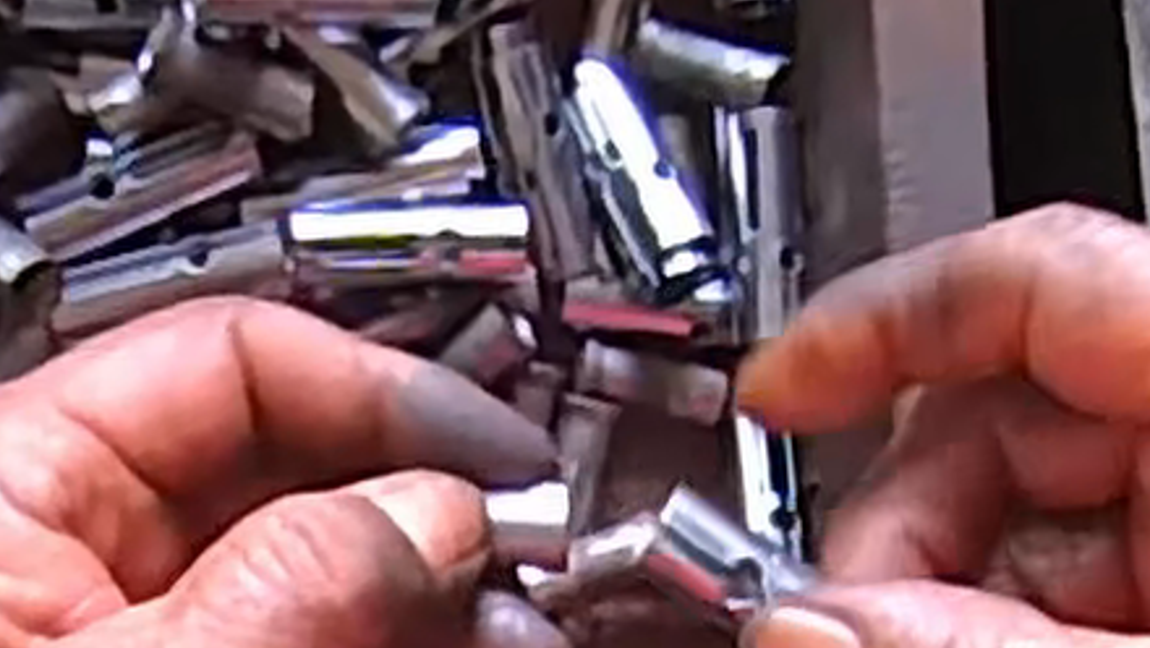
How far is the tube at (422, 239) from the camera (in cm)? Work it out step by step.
Endpoints: (282, 248), (531, 239)
Physical span ≈ 3.9 cm
Span in the image = sqrt((531 - 282)^2 + (248 - 239)^2) = 249 px
Focal length ≈ 1960 px
Depth = focal length * physical span / span in the image = 1960 * 3.9 / 249 = 30.7 cm
